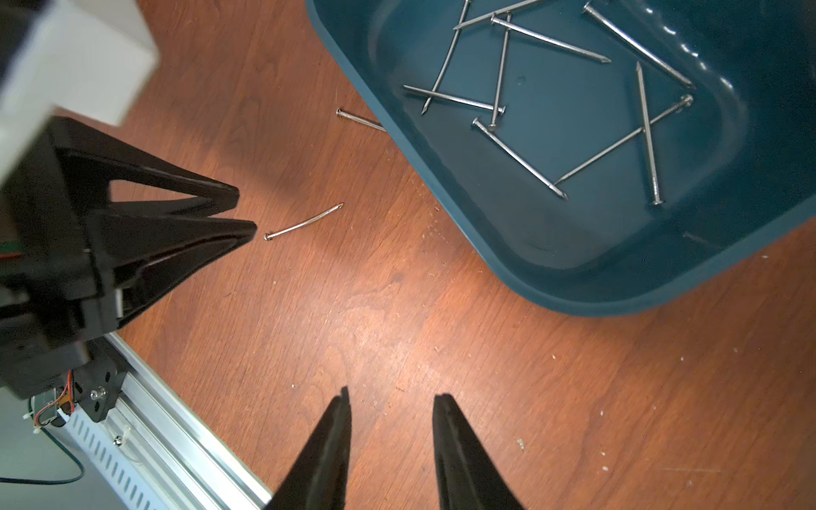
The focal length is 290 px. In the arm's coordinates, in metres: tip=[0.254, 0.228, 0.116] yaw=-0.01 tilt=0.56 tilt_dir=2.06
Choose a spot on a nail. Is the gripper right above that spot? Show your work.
Nail: at (474, 123)
Spot straight below the gripper: (441, 332)
Error right in the picture ~ 0.022 m
Error up in the picture ~ 0.131 m
Picture right, in the arm's axes = (cos(yaw), sin(yaw)) = (cos(-0.01), sin(-0.01)) = (1.000, -0.010)
Picture up, in the arm's axes = (-sin(yaw), cos(yaw)) = (0.010, 1.000)
Move = error right * picture right + error up * picture up = 0.022 * (1.000, -0.010) + 0.131 * (0.010, 1.000) = (0.023, 0.131) m
Goal = tip + move = (0.254, 0.228) + (0.023, 0.131) = (0.277, 0.359) m
Length of the move = sqrt(0.023**2 + 0.131**2) = 0.133 m
Lined up (within 0.02 m)? 0.133 >= 0.02, so no
